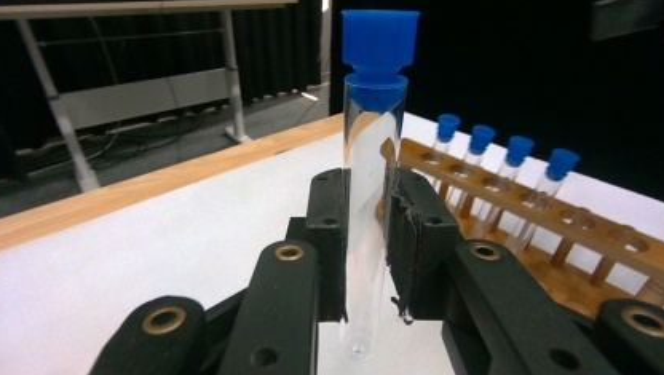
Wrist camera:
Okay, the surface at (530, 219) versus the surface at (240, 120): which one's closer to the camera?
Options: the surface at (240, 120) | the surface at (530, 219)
the surface at (530, 219)
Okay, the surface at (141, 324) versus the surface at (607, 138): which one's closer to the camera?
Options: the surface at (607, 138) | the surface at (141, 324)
the surface at (141, 324)
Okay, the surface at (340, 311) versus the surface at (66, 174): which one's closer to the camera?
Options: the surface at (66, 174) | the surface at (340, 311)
the surface at (340, 311)
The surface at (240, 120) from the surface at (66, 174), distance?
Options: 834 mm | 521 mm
834 mm
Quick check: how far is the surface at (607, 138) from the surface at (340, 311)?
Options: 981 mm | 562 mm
981 mm
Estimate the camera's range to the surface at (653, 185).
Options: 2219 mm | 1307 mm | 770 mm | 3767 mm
770 mm
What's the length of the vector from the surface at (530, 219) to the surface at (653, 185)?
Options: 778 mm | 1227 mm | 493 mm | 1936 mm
778 mm
